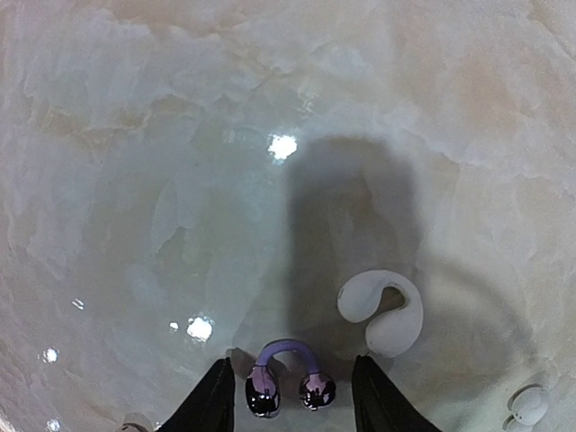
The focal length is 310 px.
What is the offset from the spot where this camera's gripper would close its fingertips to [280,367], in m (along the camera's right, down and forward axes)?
(-0.004, 0.000, 0.004)

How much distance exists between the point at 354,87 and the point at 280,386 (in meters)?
0.10

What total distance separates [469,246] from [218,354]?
0.304ft

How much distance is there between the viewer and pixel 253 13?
3.36 inches

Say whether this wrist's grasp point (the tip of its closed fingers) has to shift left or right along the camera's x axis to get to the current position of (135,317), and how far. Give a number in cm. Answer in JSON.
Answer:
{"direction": "left", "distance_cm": 5.8}

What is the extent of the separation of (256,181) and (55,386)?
154mm

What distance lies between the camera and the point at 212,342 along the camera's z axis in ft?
0.32

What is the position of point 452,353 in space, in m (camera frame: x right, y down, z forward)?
(0.058, 0.049, 0.092)

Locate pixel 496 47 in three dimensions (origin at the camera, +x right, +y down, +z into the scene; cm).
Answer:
(7.2, -5.8, 7.9)

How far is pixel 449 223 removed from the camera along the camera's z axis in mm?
87

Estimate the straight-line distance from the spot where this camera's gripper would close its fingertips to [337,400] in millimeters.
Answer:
23

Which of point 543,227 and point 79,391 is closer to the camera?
point 543,227

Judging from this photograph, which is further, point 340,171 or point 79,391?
point 79,391

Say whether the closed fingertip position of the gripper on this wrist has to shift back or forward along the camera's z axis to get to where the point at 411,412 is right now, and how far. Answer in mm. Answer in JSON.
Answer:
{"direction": "back", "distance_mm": 35}

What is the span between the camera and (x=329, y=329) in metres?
0.09

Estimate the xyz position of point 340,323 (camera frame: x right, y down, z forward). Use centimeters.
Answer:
(1.6, 3.5, 9.4)

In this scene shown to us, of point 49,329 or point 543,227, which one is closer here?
point 543,227

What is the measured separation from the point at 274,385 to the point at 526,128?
4.88 inches

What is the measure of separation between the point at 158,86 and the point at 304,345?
3.89 inches

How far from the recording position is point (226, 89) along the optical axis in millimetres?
89

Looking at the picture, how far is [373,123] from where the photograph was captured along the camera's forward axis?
86mm

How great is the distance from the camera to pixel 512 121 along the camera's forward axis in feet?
0.27

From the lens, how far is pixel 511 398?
0.301 feet

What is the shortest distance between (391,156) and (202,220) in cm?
6.1

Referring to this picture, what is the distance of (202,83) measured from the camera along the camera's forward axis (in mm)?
89
